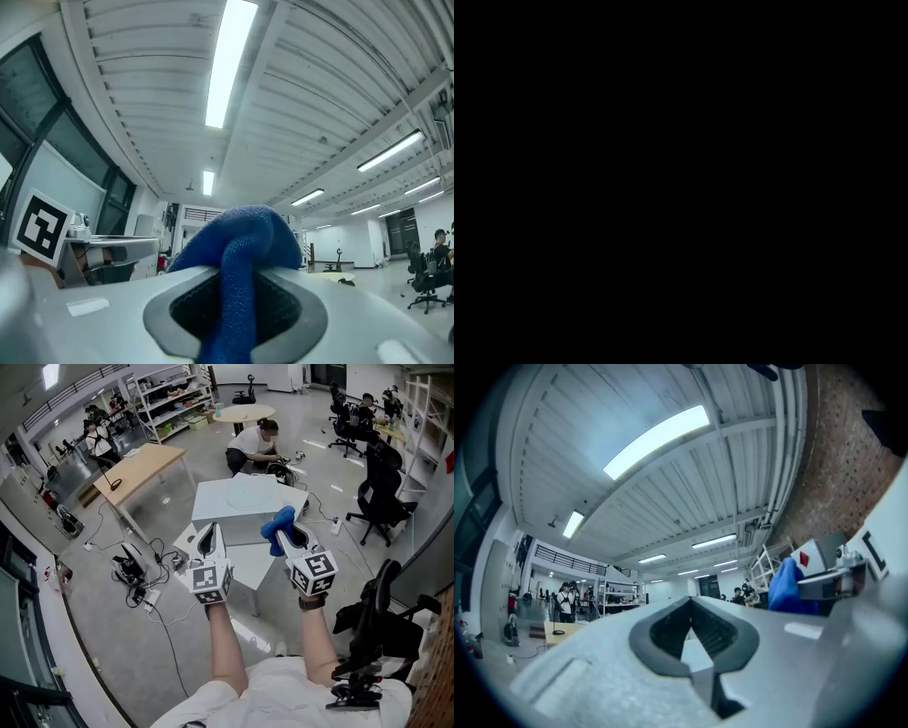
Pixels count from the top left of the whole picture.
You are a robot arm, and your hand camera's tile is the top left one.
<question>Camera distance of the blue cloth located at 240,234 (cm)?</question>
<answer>Around 8.8 cm.</answer>
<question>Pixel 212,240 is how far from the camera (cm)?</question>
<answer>Around 9.6 cm.</answer>
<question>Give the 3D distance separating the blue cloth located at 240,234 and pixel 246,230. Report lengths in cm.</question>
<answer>Around 0.6 cm.</answer>
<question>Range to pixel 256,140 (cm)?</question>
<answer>Around 203.1 cm.</answer>
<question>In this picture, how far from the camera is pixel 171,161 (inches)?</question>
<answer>Around 107.6 in.</answer>
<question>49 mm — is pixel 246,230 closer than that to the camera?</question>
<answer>No.</answer>
